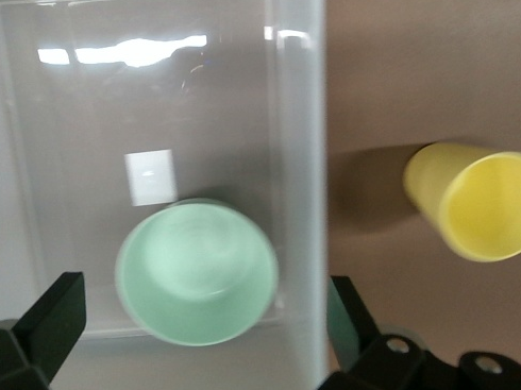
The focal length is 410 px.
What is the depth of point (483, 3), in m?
0.33
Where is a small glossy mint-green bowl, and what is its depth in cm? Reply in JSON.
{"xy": [197, 272], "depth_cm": 36.6}
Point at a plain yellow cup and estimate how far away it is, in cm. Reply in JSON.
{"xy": [486, 201], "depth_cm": 33.2}
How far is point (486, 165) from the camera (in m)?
0.33
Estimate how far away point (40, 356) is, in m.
0.12
